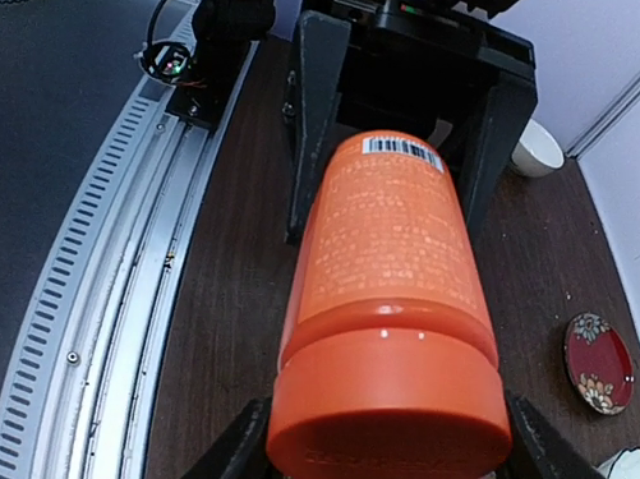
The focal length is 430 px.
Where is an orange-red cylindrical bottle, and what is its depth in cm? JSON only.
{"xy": [391, 408], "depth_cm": 6.3}
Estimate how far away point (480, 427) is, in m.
0.067
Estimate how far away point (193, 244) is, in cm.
39.4
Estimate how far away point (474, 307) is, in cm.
8.8
